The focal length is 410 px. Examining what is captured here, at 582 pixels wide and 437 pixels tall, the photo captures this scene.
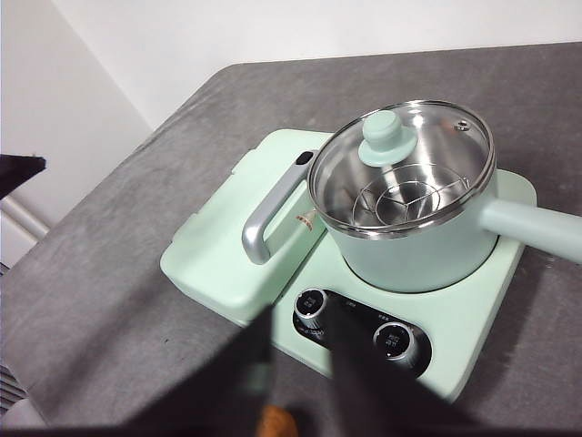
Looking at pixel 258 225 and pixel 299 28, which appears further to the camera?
pixel 299 28

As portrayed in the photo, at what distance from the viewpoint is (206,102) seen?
0.970 meters

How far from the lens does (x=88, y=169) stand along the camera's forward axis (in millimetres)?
1496

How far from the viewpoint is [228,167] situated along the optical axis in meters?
0.737

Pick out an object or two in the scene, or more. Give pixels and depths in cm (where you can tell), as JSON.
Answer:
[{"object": "lid", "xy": [402, 168], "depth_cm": 36.6}, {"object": "wire rack", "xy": [409, 201]}, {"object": "potato", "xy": [275, 422], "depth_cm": 35.2}]

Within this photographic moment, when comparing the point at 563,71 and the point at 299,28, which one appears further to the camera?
the point at 299,28

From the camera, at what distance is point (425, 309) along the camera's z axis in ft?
1.146

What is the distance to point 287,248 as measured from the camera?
42.2cm

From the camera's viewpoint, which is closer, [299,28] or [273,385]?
[273,385]

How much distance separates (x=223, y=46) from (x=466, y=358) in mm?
963

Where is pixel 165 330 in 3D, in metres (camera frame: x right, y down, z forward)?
(-0.172, 0.146, 0.533)

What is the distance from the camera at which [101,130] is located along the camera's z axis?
1497mm

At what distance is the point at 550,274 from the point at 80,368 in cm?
56.9

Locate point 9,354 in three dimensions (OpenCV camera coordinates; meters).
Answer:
(-0.443, 0.211, 0.628)

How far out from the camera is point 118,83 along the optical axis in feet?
4.930

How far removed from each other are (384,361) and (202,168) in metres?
0.725

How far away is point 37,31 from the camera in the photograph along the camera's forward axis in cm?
127.9

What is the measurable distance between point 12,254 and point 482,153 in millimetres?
1534
